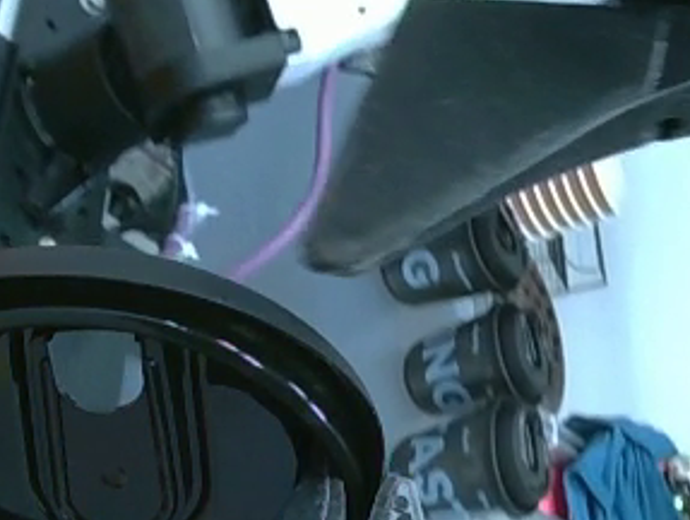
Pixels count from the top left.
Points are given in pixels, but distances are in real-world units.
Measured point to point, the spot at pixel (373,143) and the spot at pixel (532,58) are 4cm apart.
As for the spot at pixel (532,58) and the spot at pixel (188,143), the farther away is the spot at pixel (188,143).
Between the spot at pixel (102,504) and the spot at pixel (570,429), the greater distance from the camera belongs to the spot at pixel (570,429).
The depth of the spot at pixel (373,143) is 20cm.
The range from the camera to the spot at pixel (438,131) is 19cm.
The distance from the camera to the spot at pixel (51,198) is 50cm.
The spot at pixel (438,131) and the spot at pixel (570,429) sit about 86cm from each other.
